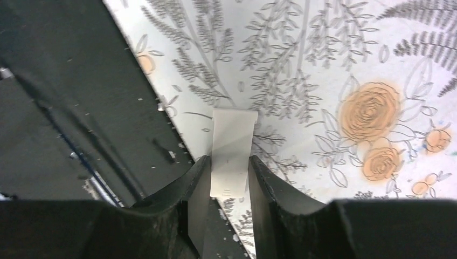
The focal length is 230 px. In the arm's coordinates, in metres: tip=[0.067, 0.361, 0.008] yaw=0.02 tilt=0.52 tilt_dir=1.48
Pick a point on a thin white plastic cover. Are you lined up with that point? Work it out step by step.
Thin white plastic cover: pixel (234, 121)
Where the gripper would land: (229, 160)
Offset right in the image ≈ 0.004 m
Offset up in the image ≈ 0.027 m
Image right, in the arm's axes = (cos(yaw), sin(yaw)) = (cos(0.02), sin(0.02)) = (1.000, 0.020)
Image up, in the arm's axes = (-sin(yaw), cos(yaw)) = (-0.020, 1.000)
Move = offset right × image right + offset up × image up = 0.004 × (1.000, 0.020) + 0.027 × (-0.020, 1.000) = (0.003, 0.027) m
New position = tip + move = (0.067, 0.361) + (0.003, 0.027) = (0.070, 0.388) m
Length of the move = √(0.003² + 0.027²) = 0.027 m
Lined up (within 0.02 m)? 0.027 ≥ 0.02, so no
